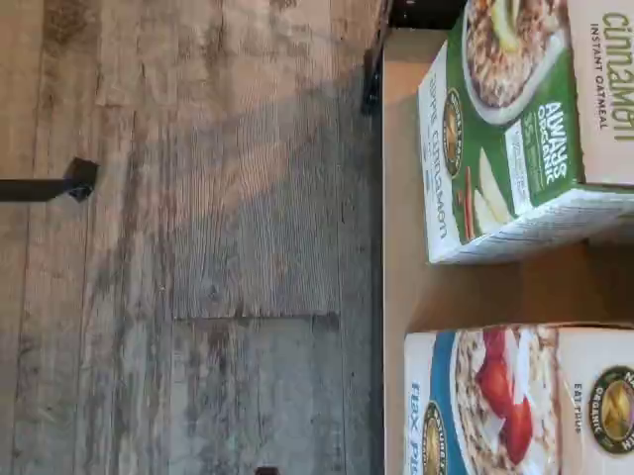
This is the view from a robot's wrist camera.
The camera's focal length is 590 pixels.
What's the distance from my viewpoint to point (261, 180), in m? Close to 0.489 metres.
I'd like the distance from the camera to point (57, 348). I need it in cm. Close to 46.5 centimetres.
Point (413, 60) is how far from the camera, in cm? Approximately 43.2 centimetres.
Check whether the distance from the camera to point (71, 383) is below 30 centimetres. no
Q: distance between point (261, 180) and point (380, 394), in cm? ~19.6 centimetres
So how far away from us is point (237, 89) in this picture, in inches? That's 19.8 inches.
